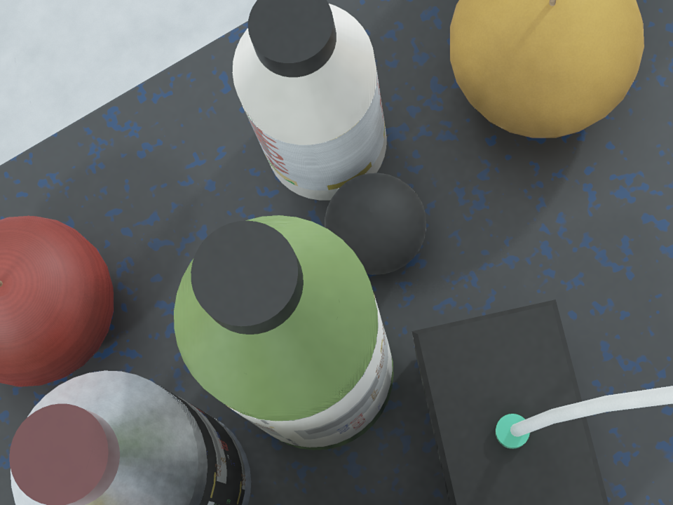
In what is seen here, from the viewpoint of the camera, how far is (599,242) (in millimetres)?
522

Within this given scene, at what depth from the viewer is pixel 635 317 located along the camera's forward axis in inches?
20.20

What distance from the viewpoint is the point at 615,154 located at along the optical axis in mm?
531

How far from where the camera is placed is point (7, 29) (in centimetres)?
142.5

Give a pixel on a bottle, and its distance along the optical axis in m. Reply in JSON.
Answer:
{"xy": [310, 94], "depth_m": 0.440}

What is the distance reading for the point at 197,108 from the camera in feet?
1.818

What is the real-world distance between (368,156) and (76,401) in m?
0.176

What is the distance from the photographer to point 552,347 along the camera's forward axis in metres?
0.453

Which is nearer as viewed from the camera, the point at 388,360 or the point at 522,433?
the point at 522,433

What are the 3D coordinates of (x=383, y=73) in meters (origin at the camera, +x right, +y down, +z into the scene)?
(0.021, -0.081, 0.550)

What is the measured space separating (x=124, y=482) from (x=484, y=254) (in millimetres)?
209

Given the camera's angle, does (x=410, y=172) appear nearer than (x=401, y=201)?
No

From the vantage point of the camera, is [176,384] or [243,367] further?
[176,384]

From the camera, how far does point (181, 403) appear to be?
0.421 metres

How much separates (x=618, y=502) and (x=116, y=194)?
25.5 centimetres

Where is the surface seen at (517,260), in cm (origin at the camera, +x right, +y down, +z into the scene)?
(7.8, 0.3, 52.4)

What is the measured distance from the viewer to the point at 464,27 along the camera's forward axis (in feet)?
1.608

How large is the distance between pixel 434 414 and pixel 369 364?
59 millimetres
